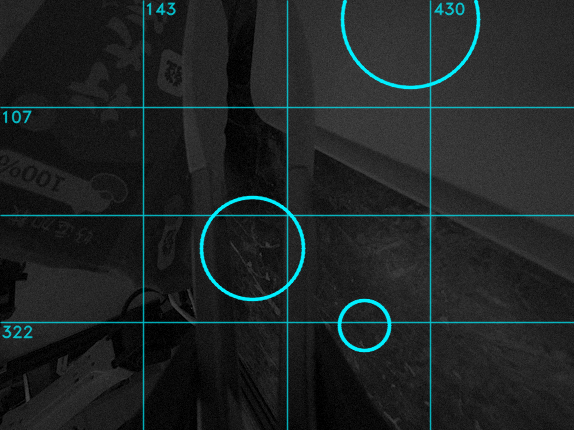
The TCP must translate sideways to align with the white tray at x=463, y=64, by 4.1 in right.
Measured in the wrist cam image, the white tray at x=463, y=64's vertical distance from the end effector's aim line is 2.9 in up.
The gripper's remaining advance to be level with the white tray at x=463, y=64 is 3.4 in.
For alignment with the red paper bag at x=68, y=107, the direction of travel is left.
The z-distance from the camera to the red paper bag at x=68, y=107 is 6.9 in.
